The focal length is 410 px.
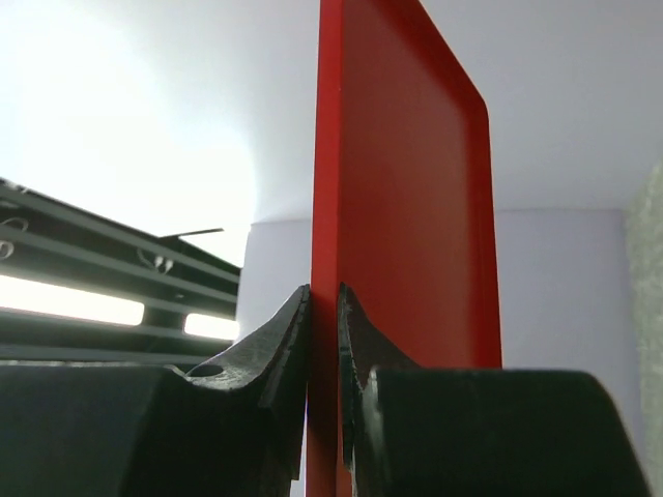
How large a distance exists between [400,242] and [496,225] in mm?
766

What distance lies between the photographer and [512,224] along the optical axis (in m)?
0.88

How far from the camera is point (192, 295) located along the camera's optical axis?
2.76 m

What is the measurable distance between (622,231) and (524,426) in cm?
93.8

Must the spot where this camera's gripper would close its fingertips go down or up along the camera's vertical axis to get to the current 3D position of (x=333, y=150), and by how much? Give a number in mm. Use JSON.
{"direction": "up", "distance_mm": 51}

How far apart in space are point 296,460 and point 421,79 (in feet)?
0.70

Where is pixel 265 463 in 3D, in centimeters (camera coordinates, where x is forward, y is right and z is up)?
(6.9, -1.3, -3.7)

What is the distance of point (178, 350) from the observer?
2.63 m

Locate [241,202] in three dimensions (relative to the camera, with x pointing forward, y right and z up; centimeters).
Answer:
(96.2, -23.0, 10.3)

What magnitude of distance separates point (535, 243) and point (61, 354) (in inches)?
82.59

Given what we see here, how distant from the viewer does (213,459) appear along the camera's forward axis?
0.05 m

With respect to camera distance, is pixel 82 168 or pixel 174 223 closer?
pixel 82 168

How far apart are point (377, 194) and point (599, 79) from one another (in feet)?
1.43

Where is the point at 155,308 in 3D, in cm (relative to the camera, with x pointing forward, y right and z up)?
(242.7, -109.7, -37.1)

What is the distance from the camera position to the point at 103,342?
6.968 feet

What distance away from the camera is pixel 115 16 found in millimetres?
441

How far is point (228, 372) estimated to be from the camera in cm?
7.4

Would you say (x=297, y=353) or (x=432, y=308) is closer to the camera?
(x=297, y=353)

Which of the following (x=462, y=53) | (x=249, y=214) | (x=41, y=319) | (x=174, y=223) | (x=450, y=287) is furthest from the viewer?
(x=41, y=319)

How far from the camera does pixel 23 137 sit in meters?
0.72

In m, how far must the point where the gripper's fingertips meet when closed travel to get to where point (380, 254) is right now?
0.04

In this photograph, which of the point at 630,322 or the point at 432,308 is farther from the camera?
the point at 630,322

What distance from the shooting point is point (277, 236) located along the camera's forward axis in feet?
3.62

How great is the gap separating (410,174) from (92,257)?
7.236 feet

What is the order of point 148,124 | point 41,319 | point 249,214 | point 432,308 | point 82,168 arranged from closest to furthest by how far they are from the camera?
point 432,308, point 148,124, point 82,168, point 249,214, point 41,319

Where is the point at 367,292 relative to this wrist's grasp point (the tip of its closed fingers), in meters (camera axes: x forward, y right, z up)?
(0.011, 0.016, 0.000)

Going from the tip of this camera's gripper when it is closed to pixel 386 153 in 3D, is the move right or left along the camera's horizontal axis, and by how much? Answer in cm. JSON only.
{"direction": "right", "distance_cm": 2.8}
